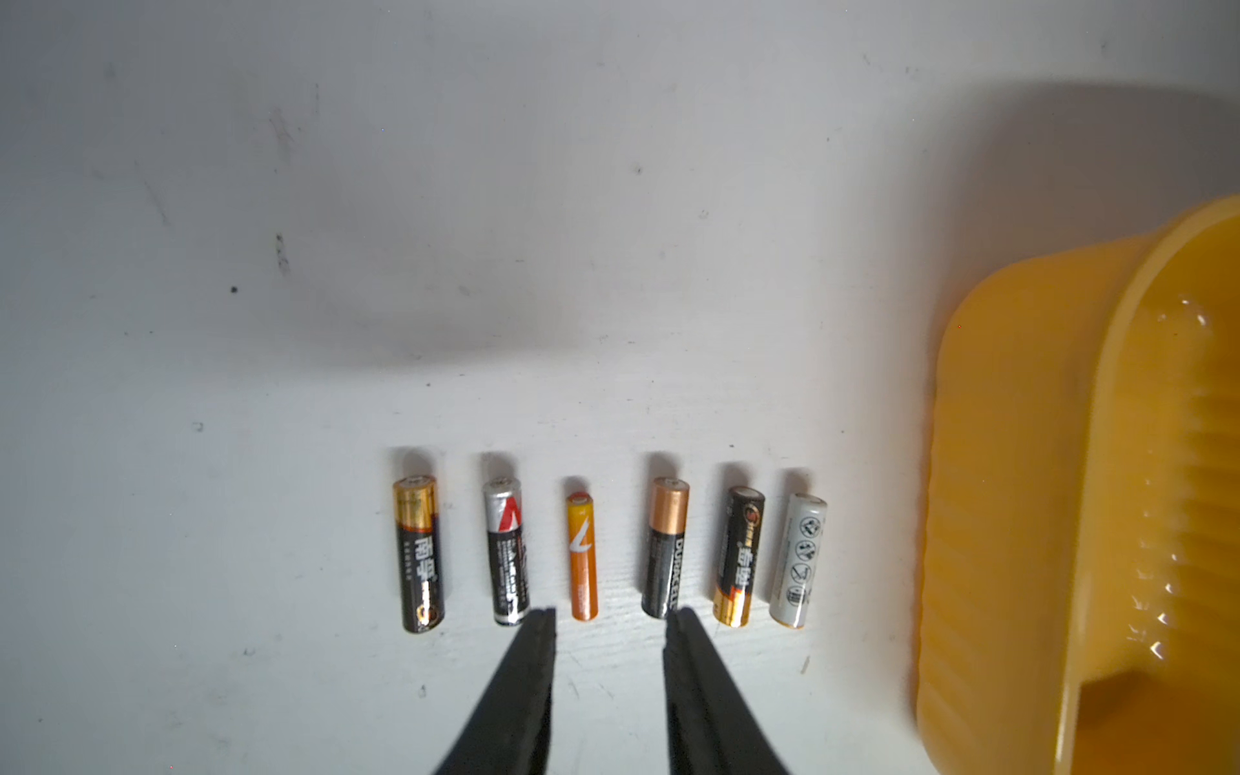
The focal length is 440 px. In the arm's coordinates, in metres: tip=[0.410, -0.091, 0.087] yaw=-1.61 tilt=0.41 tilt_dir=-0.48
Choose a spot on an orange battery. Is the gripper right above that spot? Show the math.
Orange battery: pixel (581, 557)
Going straight down, the gripper lands at: (582, 511)
Error right in the image ~ 0.000 m
Error up in the image ~ -0.016 m
Image right, in the arm's axes = (cos(yaw), sin(yaw)) = (cos(-1.61), sin(-1.61)) = (-0.039, -0.999)
Image up, in the arm's axes = (-sin(yaw), cos(yaw)) = (0.999, -0.039)
Move = error right * image right + error up * image up = 0.000 * (-0.039, -0.999) + (-0.016) * (0.999, -0.039) = (-0.016, 0.001) m
New position = tip + move = (0.410, -0.091) + (-0.016, 0.001) = (0.394, -0.090) m
Length of the move = sqrt((-0.016)**2 + 0.001**2) = 0.016 m
Lined up (within 0.02 m)? 0.016 < 0.02, so yes
